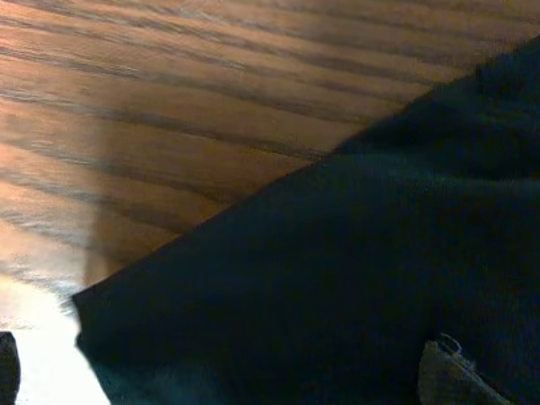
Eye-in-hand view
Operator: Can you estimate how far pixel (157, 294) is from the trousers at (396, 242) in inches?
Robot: 3 inches.
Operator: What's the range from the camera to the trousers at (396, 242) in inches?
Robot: 5 inches.
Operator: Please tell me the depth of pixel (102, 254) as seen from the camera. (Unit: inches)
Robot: 5 inches.
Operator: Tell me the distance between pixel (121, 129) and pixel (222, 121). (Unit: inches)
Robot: 1 inch.
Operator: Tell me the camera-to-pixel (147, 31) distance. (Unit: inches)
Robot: 5 inches.
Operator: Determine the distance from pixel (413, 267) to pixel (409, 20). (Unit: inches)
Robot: 3 inches.
